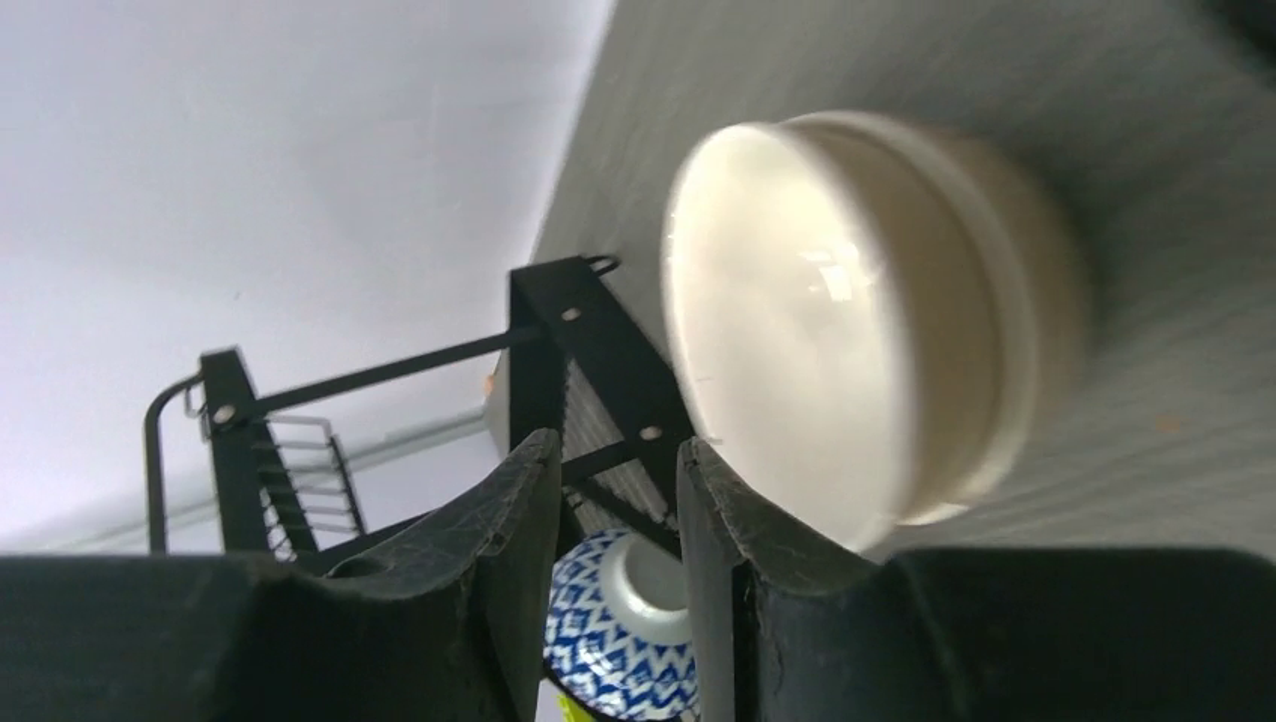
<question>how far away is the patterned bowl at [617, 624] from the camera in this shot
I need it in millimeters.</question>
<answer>about 342 mm</answer>
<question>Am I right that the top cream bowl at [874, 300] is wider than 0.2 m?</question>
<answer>no</answer>
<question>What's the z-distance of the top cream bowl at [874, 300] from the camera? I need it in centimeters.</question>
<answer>about 13 cm</answer>
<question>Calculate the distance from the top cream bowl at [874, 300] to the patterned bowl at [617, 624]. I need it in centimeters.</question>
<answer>about 26 cm</answer>
